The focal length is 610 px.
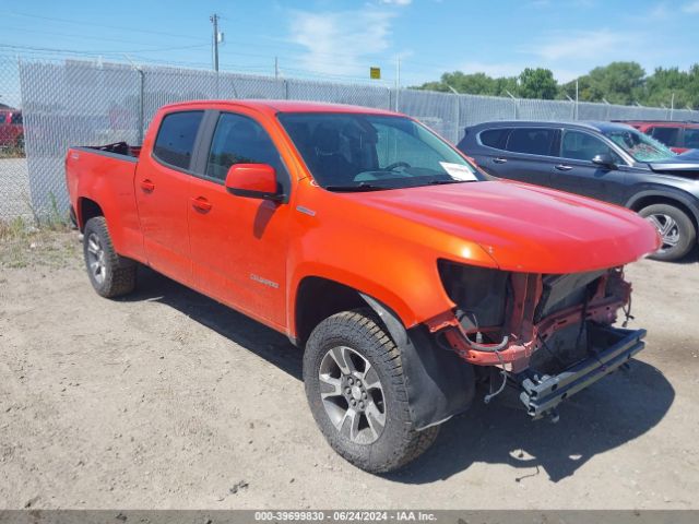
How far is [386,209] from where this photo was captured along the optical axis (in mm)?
3115

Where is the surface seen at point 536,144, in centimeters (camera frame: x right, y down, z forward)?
(281, -176, 912)

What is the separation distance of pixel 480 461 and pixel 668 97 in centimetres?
5716

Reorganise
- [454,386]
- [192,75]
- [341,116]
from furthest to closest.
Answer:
[192,75], [341,116], [454,386]

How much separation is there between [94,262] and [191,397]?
2.66 metres

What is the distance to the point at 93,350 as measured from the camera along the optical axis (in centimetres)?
472

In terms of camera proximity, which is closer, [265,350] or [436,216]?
[436,216]

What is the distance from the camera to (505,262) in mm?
2627

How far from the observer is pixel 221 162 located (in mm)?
4199

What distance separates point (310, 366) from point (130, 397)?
1355 millimetres

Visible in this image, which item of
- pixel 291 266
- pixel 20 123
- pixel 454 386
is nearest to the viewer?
pixel 454 386

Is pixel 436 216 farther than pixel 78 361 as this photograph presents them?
No

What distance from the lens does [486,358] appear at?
2.76m

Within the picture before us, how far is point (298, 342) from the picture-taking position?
3666mm

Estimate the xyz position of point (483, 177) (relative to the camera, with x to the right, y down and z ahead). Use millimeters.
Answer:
(949, -600, 4305)

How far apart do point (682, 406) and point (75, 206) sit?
5530 millimetres

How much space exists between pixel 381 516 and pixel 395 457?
11.2 inches

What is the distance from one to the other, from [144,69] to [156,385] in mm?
7220

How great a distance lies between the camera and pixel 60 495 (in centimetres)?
302

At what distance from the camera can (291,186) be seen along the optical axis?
357 cm

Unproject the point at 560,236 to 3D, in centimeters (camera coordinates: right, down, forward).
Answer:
(98, -12, 283)

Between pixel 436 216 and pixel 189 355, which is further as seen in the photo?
pixel 189 355

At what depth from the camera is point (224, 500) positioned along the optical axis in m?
3.00
